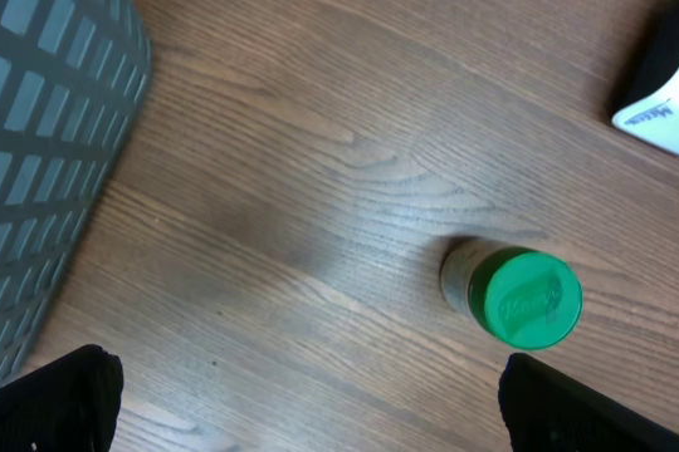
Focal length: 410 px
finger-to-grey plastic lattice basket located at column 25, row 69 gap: 16.6 centimetres
